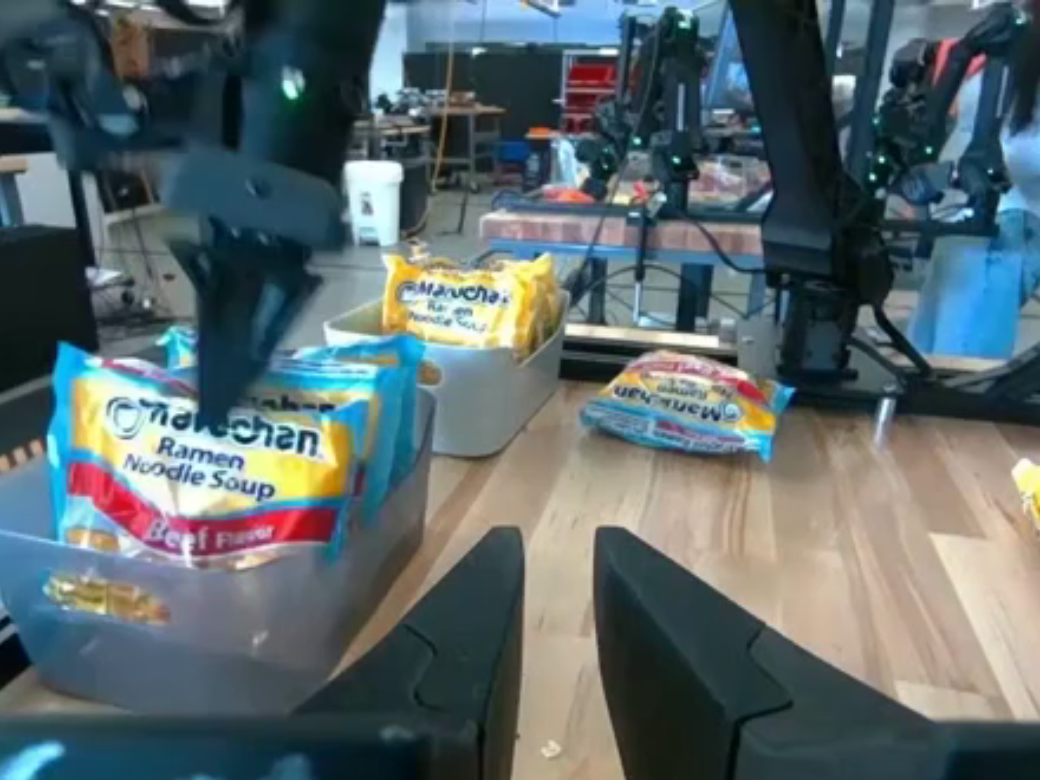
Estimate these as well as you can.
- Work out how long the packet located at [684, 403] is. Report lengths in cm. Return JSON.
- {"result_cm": 12.0}
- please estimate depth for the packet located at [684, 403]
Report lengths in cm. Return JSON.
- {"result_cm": 54.1}
